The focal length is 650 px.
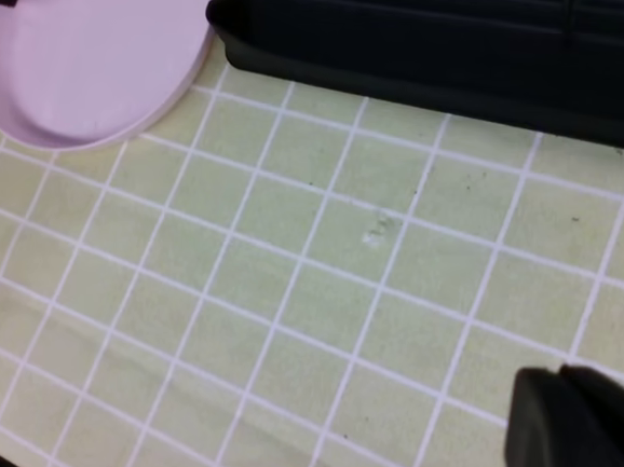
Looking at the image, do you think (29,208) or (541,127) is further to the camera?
(29,208)

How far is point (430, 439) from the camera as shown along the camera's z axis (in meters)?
0.326

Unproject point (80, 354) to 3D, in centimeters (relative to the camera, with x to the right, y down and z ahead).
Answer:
(-13.9, 7.2, 39.0)

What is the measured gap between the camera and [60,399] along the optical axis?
38.7 centimetres

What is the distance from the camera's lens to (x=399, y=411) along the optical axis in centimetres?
33.3

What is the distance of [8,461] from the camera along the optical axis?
1.283 feet

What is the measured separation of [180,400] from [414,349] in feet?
0.438

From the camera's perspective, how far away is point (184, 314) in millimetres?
377

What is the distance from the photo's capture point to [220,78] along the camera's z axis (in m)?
0.405

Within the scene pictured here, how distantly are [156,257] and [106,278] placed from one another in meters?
0.035

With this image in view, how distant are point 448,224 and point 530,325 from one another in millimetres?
64

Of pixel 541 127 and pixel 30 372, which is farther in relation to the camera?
pixel 30 372

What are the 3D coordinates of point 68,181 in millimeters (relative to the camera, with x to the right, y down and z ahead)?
(-156, -33, 418)

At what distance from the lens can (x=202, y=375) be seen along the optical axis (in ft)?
1.200

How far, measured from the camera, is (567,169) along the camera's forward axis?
33.5 centimetres

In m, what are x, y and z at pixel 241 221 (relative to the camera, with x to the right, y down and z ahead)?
(-0.041, -0.007, 0.379)

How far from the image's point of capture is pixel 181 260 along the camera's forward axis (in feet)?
1.260

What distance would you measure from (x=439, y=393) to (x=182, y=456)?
14.5 cm

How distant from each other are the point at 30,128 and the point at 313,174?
0.199m

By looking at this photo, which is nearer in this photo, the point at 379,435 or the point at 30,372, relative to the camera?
the point at 379,435

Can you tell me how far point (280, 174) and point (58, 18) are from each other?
21.4cm
